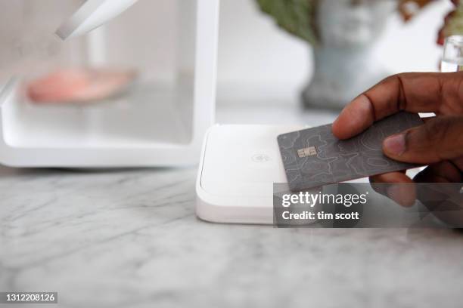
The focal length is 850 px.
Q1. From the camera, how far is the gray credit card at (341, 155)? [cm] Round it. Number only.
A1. 47

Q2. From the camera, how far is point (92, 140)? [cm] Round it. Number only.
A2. 55

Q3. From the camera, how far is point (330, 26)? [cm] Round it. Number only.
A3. 64

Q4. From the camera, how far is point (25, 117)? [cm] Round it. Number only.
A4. 58

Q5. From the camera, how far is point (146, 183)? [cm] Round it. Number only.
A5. 53

